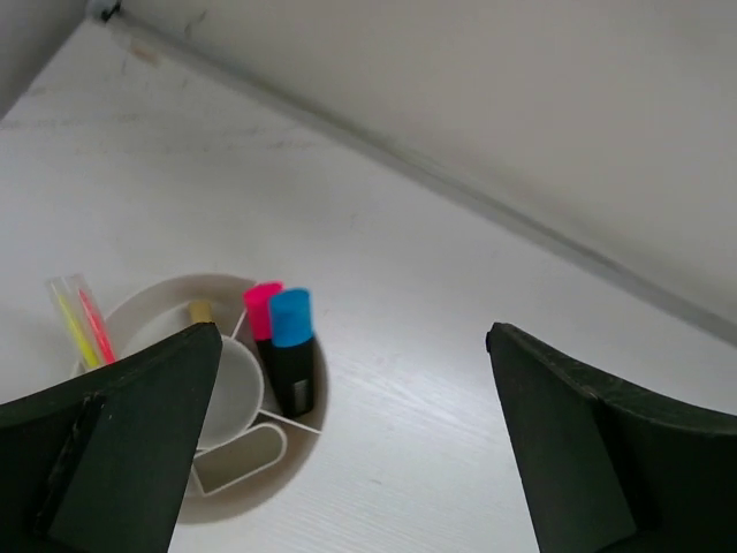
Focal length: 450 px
- How far off is point <472, 459> from whoever took this picture?
Options: 198 mm | 1598 mm | 797 mm | 397 mm
- 397 mm
- How long would a straight line from point <556, 528> to point <121, 509> be?
Options: 93 mm | 55 mm | 158 mm
- 93 mm
- I want the depth gap: how far behind point <455, 487> is point <719, 320>?
Options: 61 mm | 295 mm | 135 mm
- 135 mm
- What is the Euclidean distance between point <719, 320> and point <455, 487>?
Options: 384 mm | 128 mm | 222 mm
- 384 mm
- Is point <121, 509> set back farther from the camera than point <379, 455>?
Options: No | Yes
- No
- Camera-to-point <195, 335> range?
Options: 131 mm | 234 mm
- 131 mm
- What distance separates point <556, 528> from the camera?
Options: 98 mm | 46 mm | 212 mm
- 98 mm
